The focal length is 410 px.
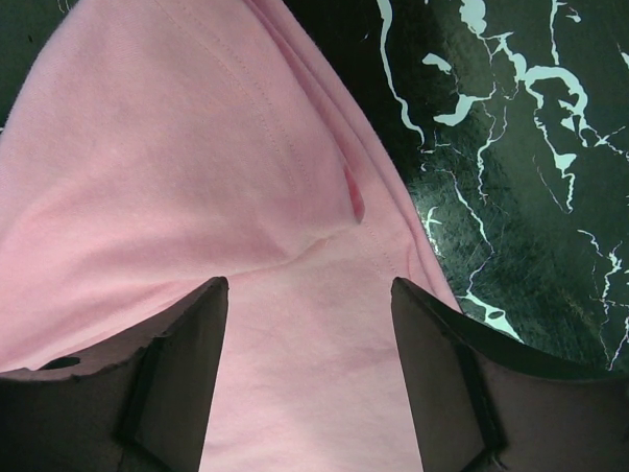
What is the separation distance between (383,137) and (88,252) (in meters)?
0.150

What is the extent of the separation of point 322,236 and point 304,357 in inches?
3.49

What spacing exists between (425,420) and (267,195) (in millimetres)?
107

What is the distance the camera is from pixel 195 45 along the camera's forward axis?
0.488 feet

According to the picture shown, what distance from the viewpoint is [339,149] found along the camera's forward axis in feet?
0.551

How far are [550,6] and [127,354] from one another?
17.0 cm

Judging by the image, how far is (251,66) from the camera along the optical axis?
0.154 metres

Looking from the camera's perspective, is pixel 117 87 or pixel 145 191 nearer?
pixel 117 87

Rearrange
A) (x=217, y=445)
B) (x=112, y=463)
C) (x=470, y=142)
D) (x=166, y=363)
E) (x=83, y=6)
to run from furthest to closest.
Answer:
1. (x=217, y=445)
2. (x=470, y=142)
3. (x=83, y=6)
4. (x=166, y=363)
5. (x=112, y=463)

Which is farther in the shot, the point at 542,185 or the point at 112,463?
the point at 542,185

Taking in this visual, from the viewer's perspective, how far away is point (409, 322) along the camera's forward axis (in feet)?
0.413

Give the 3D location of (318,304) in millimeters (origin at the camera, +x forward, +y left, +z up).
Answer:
(212, -2, -35)

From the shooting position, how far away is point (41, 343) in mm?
229

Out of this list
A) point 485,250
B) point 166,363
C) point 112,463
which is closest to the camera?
point 112,463

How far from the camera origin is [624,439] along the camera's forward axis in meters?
0.044

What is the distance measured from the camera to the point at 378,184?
0.573ft

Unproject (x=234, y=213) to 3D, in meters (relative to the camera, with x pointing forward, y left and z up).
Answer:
(0.181, 0.036, 0.010)

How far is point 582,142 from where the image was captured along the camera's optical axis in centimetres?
16.4

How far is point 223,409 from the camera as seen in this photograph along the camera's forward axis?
0.845ft

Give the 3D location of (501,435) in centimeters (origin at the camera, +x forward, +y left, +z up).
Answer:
(6.6, -3.0, -3.2)

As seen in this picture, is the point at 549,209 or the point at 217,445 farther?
the point at 217,445

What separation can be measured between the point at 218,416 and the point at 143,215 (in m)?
0.146

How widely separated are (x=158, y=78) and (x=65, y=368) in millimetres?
120
